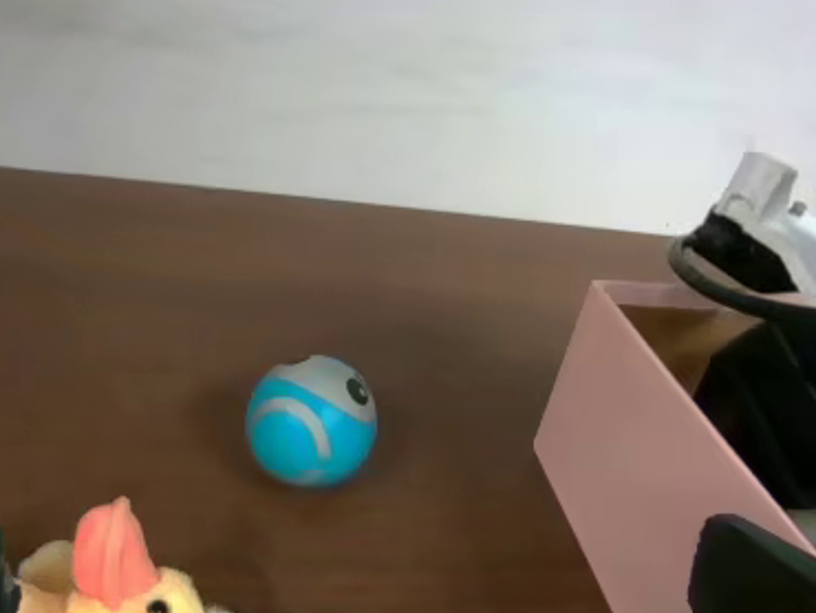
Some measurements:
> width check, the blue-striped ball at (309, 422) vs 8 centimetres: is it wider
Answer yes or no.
no
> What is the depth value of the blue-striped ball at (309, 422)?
It's roughly 29.7 centimetres from the lens.
